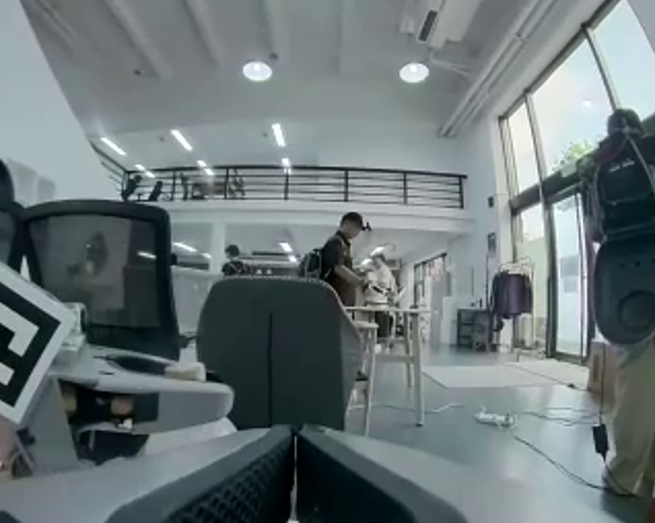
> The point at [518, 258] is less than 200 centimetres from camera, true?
No
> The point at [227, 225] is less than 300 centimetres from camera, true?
No
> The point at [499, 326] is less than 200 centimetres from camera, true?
No
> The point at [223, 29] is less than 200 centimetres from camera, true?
No
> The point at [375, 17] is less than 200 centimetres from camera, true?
No
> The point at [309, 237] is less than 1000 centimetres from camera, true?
Yes
